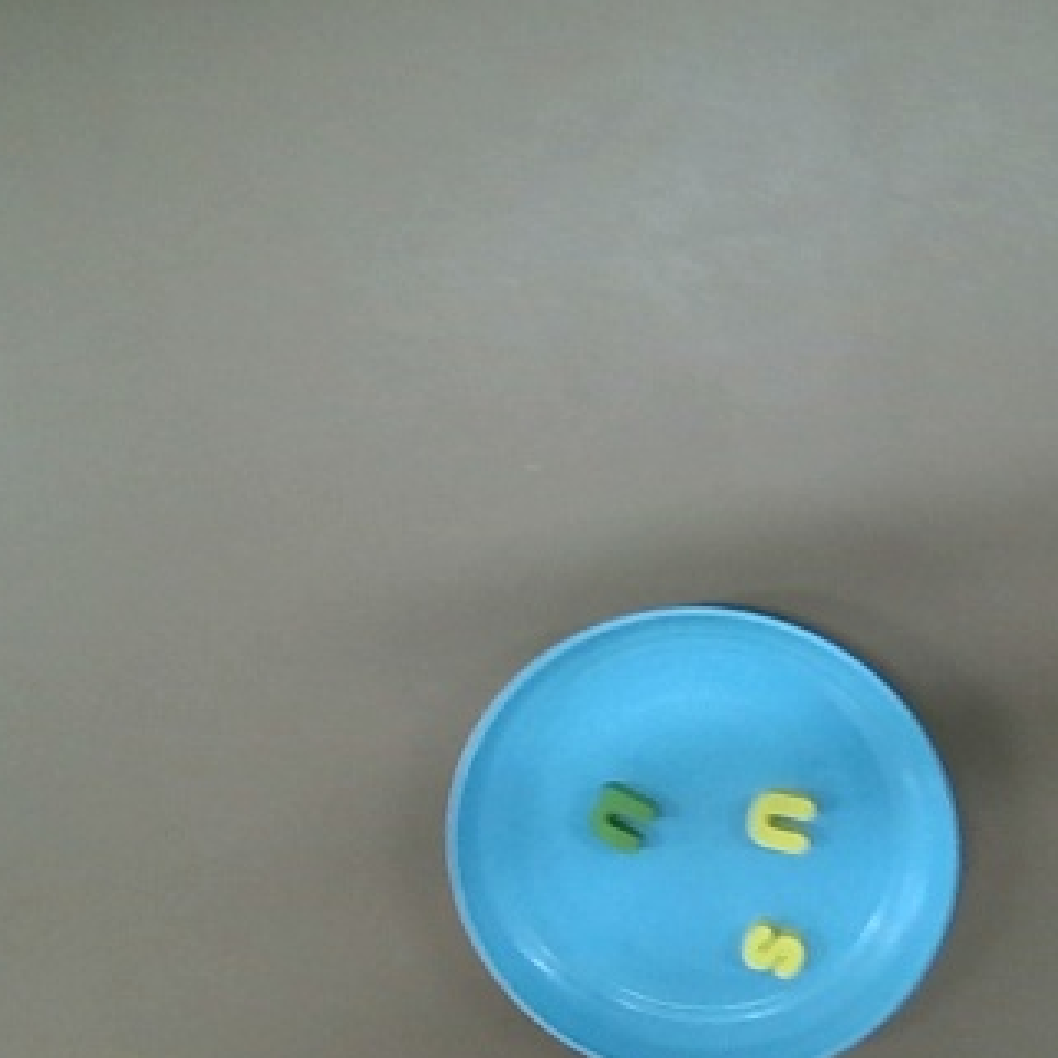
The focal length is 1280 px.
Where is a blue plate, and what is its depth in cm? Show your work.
Pixel: (644, 934)
Opposite edges: (449, 845), (957, 845)
Apparent size = 957 − 449 = 508 px
Real size ≈ 19.7 cm
Distance from the camera = focal length × real size ÷ apparent size = 1280 × 19.7 ÷ 508 = 49.6 cm
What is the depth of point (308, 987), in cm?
55.3
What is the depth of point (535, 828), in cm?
51.5
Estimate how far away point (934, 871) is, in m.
0.491
